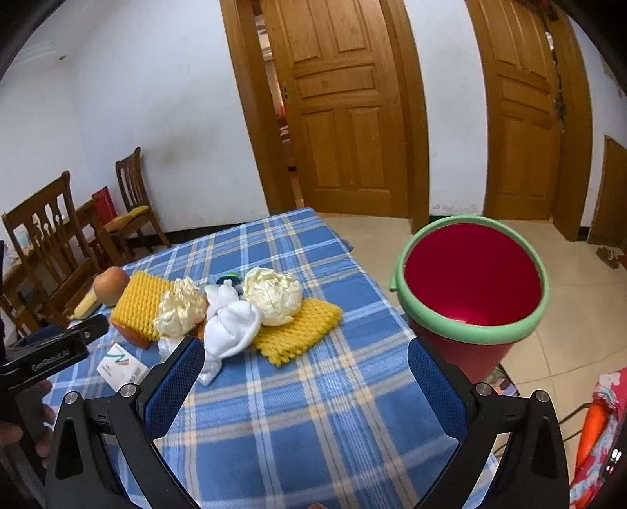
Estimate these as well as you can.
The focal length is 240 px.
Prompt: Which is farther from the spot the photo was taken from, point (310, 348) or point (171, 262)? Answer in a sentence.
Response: Point (171, 262) is the farther one.

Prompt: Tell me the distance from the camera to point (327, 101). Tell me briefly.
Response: About 1275mm.

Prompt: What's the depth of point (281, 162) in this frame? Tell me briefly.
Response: 1458mm, roughly.

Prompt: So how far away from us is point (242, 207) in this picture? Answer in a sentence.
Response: It's roughly 1562mm from the lens.

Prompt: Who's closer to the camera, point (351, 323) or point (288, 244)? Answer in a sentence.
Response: Point (351, 323) sits closer.

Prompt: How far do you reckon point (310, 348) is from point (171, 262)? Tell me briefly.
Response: Straight line: 342mm.

